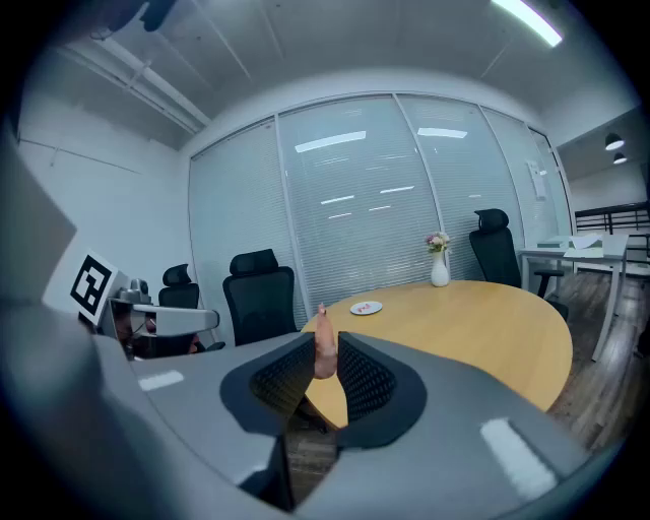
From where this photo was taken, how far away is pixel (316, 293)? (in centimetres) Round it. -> 112 cm.
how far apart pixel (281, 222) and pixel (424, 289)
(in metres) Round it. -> 1.05 m.
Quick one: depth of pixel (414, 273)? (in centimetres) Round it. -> 102 cm.
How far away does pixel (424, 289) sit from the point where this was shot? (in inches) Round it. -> 31 in.
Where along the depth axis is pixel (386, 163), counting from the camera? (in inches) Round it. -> 39 in.
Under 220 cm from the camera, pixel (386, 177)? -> Yes.
